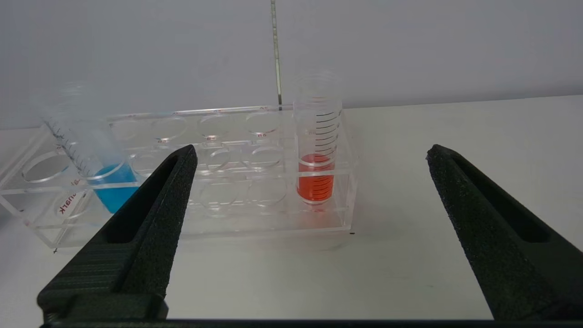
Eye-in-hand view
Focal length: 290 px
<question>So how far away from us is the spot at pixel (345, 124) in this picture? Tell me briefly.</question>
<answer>Somewhere near 37.2 cm.</answer>
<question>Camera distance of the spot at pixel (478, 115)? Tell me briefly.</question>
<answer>Somewhere near 37.7 cm.</answer>
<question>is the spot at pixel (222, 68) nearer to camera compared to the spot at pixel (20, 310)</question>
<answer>no</answer>
